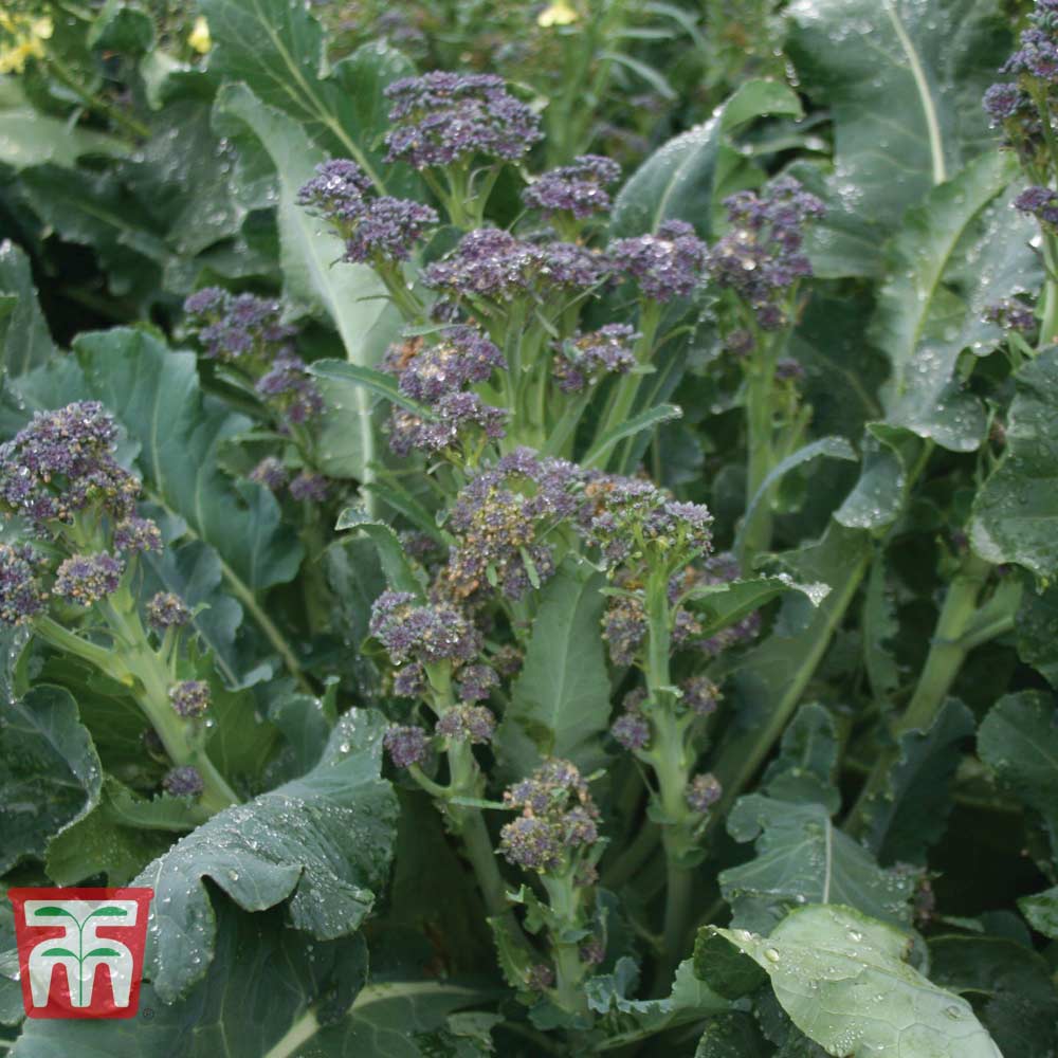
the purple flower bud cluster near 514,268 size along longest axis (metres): 0.07
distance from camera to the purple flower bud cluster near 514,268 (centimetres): 70
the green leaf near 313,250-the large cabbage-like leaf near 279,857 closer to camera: large cabbage-like leaf
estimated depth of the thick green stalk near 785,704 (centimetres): 83
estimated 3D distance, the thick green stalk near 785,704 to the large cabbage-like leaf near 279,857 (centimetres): 25
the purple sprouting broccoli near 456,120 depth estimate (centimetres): 76
